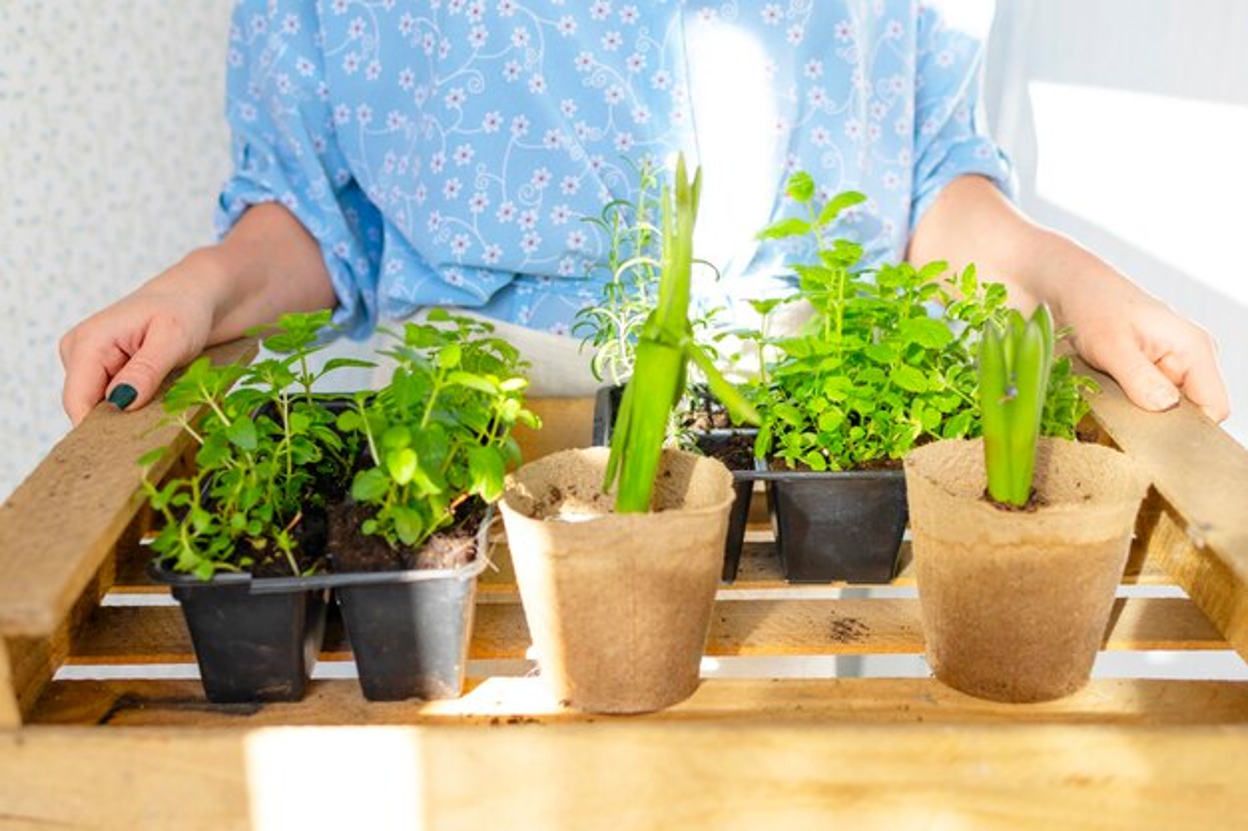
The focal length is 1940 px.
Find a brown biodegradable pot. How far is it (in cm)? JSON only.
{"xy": [617, 576], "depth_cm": 75.2}
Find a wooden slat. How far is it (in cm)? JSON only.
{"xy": [724, 630], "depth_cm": 83.4}
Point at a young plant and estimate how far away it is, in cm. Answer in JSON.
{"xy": [664, 359], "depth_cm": 74.7}
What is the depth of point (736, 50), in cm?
106.8
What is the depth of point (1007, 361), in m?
0.765
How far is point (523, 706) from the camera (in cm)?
78.3
